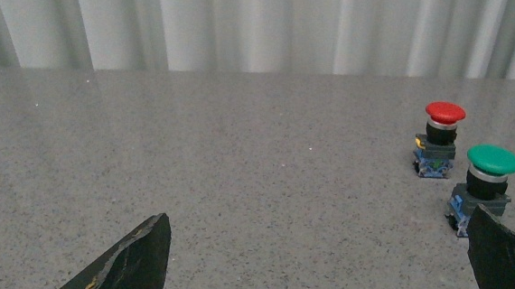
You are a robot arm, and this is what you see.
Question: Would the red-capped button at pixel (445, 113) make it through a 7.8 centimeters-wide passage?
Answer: yep

